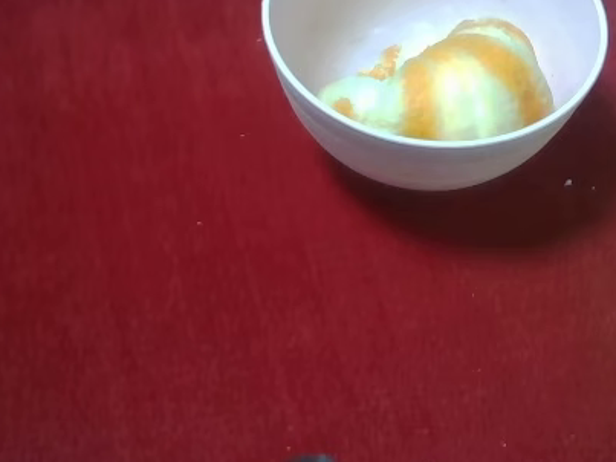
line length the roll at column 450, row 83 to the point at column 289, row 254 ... 9.9 centimeters.
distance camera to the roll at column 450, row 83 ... 36.9 centimeters.
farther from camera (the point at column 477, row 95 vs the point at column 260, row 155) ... The point at column 260, row 155.
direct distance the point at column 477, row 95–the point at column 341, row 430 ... 14.1 centimeters.
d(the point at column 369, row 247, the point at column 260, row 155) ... 6.8 centimeters.
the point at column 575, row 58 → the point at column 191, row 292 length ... 19.1 centimeters.
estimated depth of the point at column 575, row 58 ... 39.4 centimeters.
